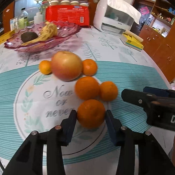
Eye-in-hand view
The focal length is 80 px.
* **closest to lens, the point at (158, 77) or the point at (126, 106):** point at (126, 106)
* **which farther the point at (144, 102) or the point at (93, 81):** point at (93, 81)
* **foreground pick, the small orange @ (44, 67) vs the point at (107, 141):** point at (107, 141)
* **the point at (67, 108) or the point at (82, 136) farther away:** point at (67, 108)
